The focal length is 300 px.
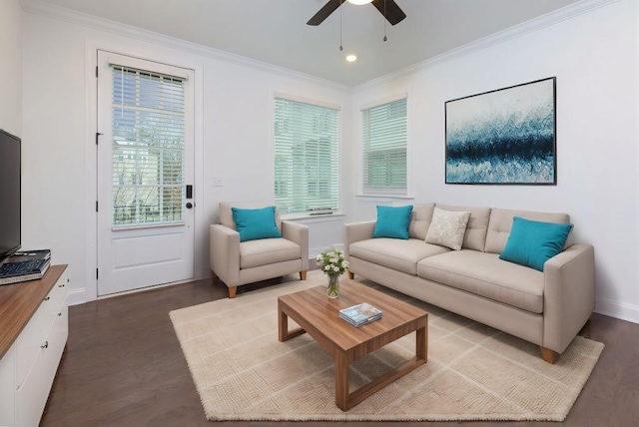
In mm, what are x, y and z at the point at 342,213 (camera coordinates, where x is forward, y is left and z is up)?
(5027, -390, -8)

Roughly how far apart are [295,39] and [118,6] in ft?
5.44

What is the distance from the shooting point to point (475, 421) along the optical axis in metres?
1.49

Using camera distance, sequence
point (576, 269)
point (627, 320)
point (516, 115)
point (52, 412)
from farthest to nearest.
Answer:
point (516, 115)
point (627, 320)
point (576, 269)
point (52, 412)

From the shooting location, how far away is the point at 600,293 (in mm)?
2662

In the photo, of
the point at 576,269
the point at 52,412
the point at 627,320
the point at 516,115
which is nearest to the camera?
the point at 52,412

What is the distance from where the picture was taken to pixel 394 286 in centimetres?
299

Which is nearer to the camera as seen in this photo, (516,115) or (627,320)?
(627,320)

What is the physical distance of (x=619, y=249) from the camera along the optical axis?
2.55 metres

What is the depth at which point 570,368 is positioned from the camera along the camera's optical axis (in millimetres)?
1887

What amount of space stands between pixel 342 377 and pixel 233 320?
1329 mm

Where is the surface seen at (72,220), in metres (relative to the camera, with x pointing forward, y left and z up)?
(2.89, 2.36, -0.07)

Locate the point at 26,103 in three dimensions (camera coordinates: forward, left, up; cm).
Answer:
(265, 256, 96)

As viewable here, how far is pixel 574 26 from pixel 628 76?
25.8 inches

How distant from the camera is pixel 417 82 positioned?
158 inches

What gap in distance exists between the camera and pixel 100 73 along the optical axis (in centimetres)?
299

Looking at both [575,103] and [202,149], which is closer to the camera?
[575,103]

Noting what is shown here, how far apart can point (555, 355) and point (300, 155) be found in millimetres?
3632

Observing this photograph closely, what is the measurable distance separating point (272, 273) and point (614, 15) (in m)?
3.83

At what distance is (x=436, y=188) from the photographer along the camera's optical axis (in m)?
3.89

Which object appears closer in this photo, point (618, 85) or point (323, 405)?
point (323, 405)

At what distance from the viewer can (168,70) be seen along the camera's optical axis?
3.35 meters

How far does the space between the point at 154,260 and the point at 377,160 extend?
3335 mm
